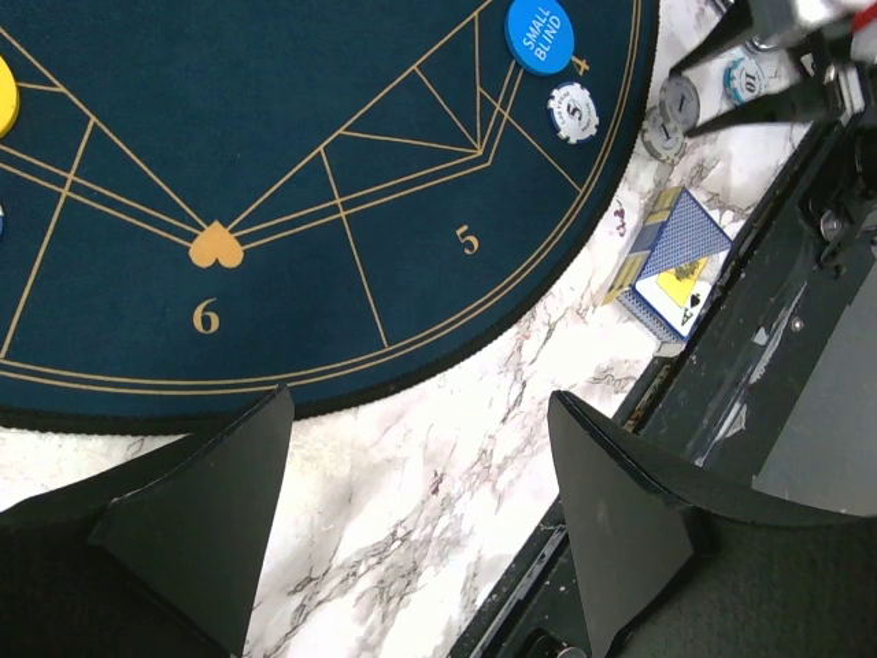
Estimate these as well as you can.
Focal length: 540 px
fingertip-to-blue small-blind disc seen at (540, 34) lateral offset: right by 6.8 centimeters
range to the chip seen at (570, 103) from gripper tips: 27.4 centimeters
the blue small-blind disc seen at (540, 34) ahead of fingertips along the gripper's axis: 27.5 centimeters
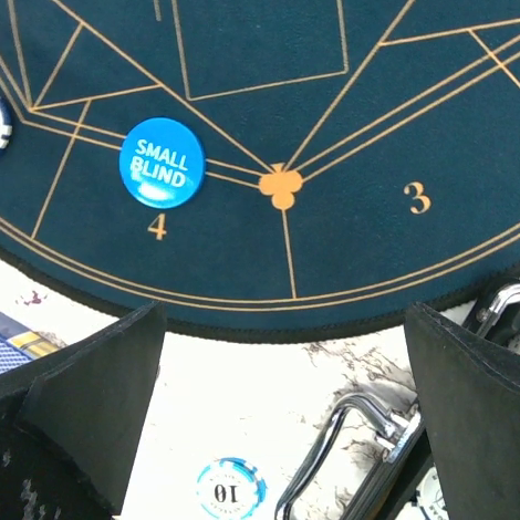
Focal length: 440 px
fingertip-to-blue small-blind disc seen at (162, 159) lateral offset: left by 7.1 centimeters
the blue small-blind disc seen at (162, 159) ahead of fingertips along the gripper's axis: 11.7 centimeters
